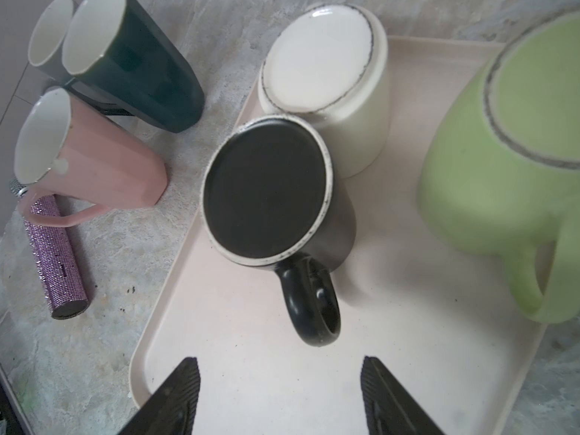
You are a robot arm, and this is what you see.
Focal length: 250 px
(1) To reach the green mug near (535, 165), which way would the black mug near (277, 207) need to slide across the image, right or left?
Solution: right
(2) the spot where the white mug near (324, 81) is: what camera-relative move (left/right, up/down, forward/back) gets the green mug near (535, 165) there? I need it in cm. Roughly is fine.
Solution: left by 6; up by 6; forward by 6
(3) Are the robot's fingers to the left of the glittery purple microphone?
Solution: no
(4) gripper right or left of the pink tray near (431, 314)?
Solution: left
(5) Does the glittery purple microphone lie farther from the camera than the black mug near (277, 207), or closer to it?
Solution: farther
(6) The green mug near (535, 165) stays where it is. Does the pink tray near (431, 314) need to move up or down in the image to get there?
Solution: up
